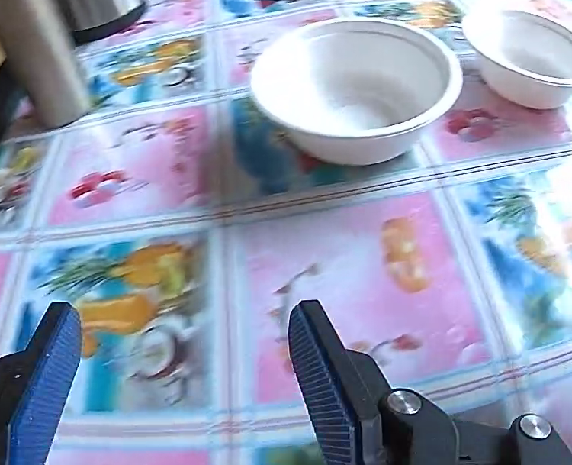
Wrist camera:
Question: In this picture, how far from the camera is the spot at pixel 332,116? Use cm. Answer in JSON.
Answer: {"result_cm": 36.2}

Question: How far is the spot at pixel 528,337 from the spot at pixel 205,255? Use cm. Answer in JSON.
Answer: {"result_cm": 20.2}

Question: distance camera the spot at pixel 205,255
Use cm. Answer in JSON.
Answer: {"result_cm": 29.1}

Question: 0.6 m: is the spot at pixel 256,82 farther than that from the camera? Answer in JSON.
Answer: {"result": false}

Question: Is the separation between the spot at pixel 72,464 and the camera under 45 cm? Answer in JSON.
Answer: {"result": true}

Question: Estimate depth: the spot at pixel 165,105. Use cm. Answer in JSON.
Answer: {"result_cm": 40.1}

